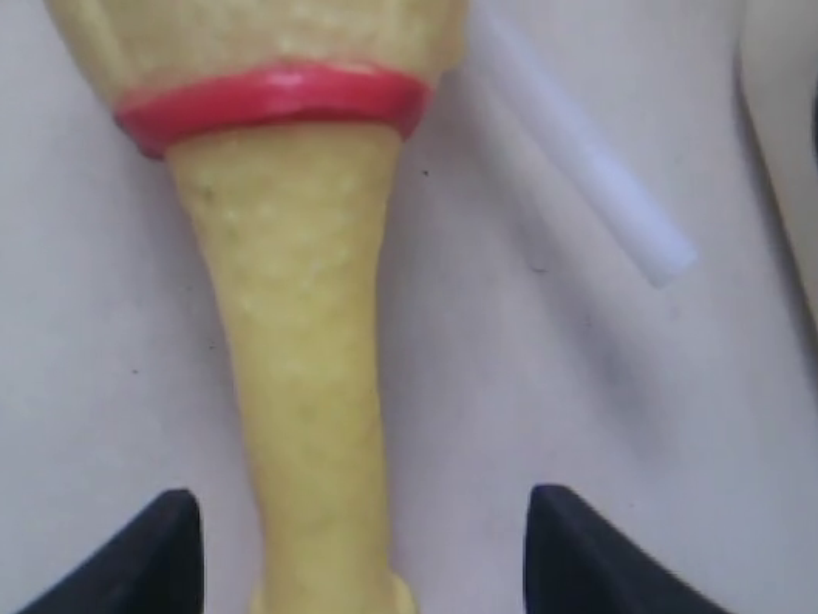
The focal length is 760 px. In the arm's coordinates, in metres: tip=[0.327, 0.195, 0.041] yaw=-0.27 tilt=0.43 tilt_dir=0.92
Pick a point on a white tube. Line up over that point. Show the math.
White tube: at (503, 57)
Going straight down, the gripper lands at: (357, 535)
Offset right in the picture ≈ 0.045 m
Offset up in the picture ≈ 0.106 m
Picture right, in the arm's axes = (cos(yaw), sin(yaw)) = (cos(-0.27), sin(-0.27)) = (0.964, -0.267)
Picture up, in the arm's axes = (-sin(yaw), cos(yaw)) = (0.267, 0.964)
Move = offset right · picture right + offset up · picture up = 0.045 · (0.964, -0.267) + 0.106 · (0.267, 0.964) = (0.072, 0.090) m
New position = tip + move = (0.327, 0.195) + (0.072, 0.090) = (0.399, 0.285) m
Distance to move = √(0.072² + 0.090²) = 0.115 m
Lined up before moving (within 0.02 m)? 0.115 ≥ 0.02, so no
